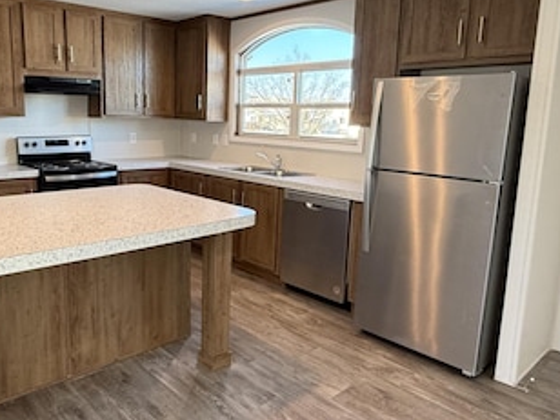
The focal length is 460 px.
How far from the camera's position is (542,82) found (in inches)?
99.5

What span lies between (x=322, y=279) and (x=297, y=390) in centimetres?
121

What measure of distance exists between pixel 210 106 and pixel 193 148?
83 centimetres

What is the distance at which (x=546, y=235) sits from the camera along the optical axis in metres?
2.86

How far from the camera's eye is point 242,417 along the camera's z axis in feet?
7.55

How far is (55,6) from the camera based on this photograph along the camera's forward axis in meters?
3.90

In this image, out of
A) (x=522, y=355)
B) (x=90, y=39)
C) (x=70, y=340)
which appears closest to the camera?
(x=70, y=340)

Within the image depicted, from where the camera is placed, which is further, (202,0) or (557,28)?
(202,0)

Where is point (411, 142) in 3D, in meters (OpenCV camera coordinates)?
(0.74, -0.40, 2.85)

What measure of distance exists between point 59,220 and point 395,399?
196cm

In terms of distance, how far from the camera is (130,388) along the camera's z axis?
7.92 ft

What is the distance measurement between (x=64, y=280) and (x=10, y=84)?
2428mm

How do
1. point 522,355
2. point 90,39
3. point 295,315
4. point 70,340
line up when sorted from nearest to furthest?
1. point 70,340
2. point 522,355
3. point 295,315
4. point 90,39

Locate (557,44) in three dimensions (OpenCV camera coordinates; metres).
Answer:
(1.32, -0.82, 2.47)

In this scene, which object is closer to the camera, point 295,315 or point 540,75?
point 540,75

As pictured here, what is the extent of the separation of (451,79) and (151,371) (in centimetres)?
233

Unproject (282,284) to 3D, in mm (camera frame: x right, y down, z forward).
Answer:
(-23, 627, 4031)

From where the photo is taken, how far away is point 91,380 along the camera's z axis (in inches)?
96.4

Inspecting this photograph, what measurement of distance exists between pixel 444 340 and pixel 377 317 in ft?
1.36

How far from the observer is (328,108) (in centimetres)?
423

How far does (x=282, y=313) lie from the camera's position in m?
3.53

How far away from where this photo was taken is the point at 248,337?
10.2 ft
